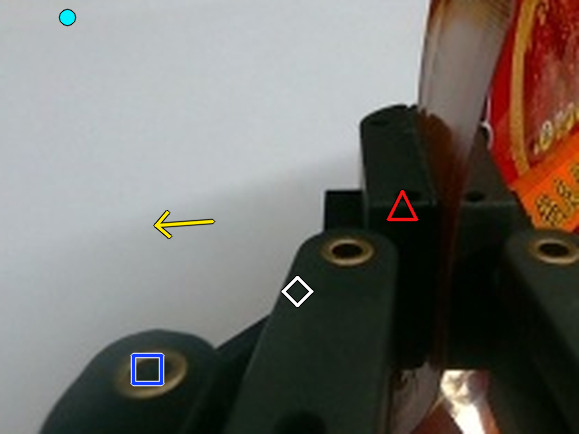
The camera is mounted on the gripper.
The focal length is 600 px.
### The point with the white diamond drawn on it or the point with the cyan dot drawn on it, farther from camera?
point with the cyan dot drawn on it

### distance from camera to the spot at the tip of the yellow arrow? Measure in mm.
262

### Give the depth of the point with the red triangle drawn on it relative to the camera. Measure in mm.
84

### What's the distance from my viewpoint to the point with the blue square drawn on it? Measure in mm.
64

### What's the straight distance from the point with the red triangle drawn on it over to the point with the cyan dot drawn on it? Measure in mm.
312

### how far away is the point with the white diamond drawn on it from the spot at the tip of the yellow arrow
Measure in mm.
200

